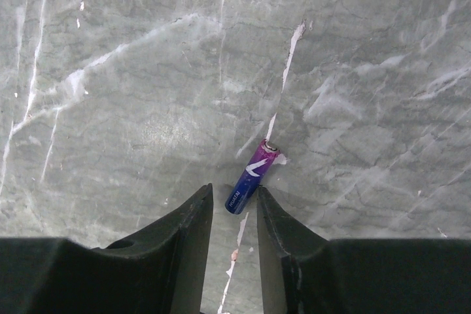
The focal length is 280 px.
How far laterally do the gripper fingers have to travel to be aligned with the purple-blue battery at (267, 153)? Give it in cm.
right 1.7 centimeters
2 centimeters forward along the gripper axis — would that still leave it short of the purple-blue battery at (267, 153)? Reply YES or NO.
NO
